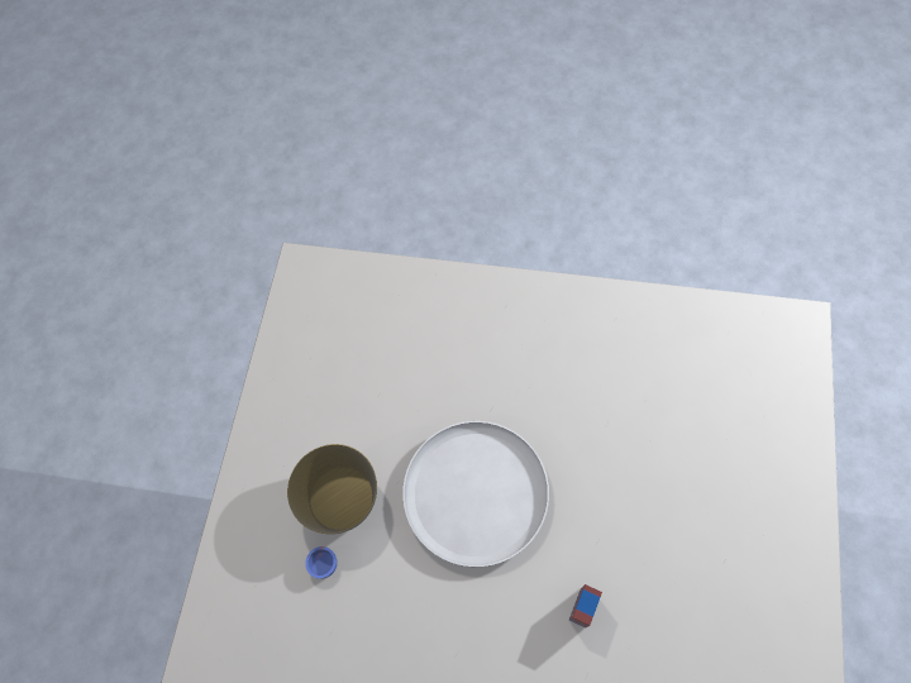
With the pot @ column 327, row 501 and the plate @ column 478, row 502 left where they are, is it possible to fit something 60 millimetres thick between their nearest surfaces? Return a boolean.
False

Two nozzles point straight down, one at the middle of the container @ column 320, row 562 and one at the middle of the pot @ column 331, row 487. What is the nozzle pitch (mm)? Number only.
95

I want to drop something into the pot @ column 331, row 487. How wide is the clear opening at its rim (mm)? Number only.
122

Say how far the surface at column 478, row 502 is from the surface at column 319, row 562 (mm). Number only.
239

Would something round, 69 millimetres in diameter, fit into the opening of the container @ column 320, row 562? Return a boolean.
False

